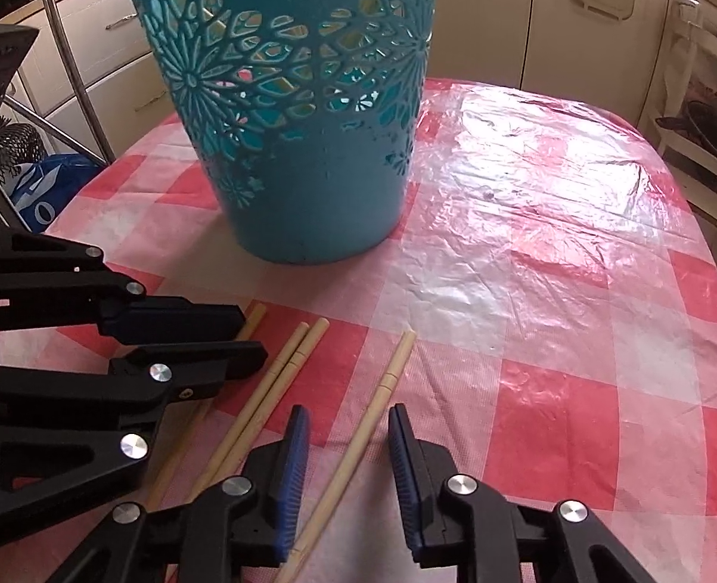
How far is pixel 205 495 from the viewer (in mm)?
68

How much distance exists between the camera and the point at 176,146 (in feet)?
0.900

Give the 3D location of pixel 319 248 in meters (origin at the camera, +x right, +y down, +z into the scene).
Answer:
(-0.018, -0.020, 0.170)

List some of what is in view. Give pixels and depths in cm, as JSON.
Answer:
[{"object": "teal basket", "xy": [299, 108], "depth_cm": 11.1}]

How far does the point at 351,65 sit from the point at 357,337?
0.342ft

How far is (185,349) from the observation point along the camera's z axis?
4.40 inches

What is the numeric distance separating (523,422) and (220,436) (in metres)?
0.115

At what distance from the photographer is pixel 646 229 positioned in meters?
0.187

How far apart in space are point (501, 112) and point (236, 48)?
0.268 metres

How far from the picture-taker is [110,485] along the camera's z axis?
0.211ft

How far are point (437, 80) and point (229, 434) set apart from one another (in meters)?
0.373

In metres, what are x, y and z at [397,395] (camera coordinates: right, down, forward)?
(0.015, 0.039, 0.133)

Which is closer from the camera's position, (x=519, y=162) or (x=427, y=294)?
(x=427, y=294)

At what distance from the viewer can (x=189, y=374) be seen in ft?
0.360

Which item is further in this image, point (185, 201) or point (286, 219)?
point (185, 201)

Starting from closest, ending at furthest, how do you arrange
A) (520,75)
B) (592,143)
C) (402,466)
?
1. (402,466)
2. (592,143)
3. (520,75)

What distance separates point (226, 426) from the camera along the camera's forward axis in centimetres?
12.6

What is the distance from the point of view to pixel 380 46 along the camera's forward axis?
4.01 inches
